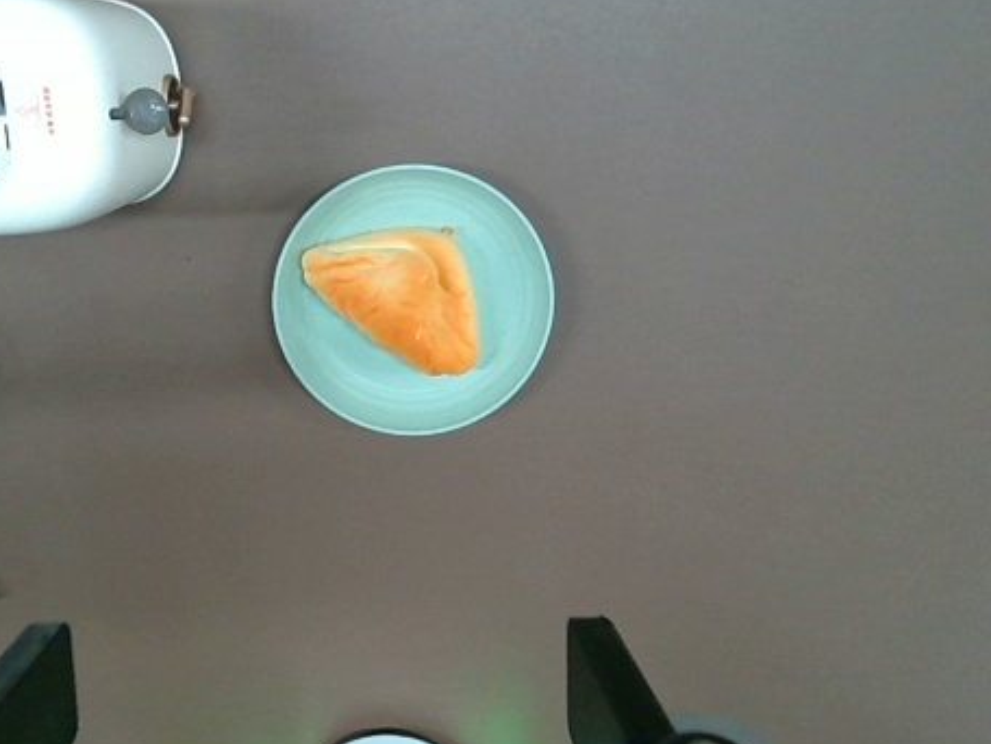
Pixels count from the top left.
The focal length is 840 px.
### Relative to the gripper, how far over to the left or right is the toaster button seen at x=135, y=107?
12.2 cm to the left.

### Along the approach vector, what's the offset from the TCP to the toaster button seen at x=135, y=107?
About 30.7 cm along the axis.

